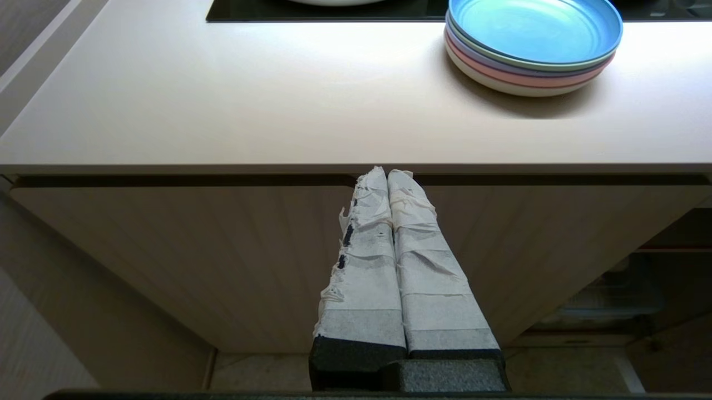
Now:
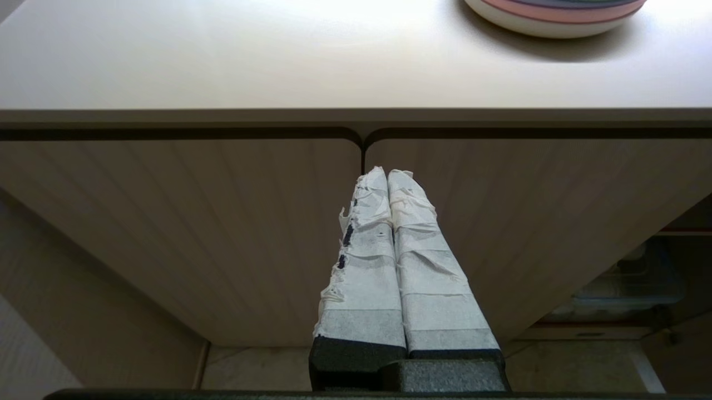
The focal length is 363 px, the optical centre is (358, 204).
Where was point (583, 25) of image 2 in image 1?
[552, 89]
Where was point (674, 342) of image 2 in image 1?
[655, 349]
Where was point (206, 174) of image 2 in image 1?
[225, 212]
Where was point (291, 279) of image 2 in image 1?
[297, 295]
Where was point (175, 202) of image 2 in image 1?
[196, 233]
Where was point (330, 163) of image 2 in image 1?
[334, 205]
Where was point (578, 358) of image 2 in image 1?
[566, 364]
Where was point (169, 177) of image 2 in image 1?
[193, 214]
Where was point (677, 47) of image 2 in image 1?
[634, 104]
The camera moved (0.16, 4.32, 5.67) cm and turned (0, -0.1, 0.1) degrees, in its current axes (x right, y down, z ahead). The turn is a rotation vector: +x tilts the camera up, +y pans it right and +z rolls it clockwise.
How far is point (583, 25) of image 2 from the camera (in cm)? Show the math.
In image 1: (552, 89)
Lens distortion: small
With the camera's turn undone = (552, 89) rotated by (0, 0.1, -0.1) degrees = (553, 89)
Shift in y = 89 - 25 = 64 px
Pixels from centre = 89 - 204 = -115 px
Depth = (focal length * move down - pixels from centre * move ahead) / shift = (363 * 4.32 - (-115) * 5.67) / 64 = (1568.16 - (-652.05)) / 64 = 2220.21 / 64 = 34.7 cm
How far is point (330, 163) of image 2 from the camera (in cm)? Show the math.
In image 1: (334, 205)
Lens distortion: small
With the camera's turn undone = (334, 205) rotated by (0, 0.1, -0.1) degrees = (335, 205)
Shift in y = 205 - 163 = 42 px
Pixels from centre = 205 - 204 = 1 px
Depth = (focal length * move down - pixels from centre * move ahead) / shift = (363 * 4.32 - 1 * 5.67) / 42 = (1568.16 - 5.67) / 42 = 1562.49 / 42 = 37.2 cm
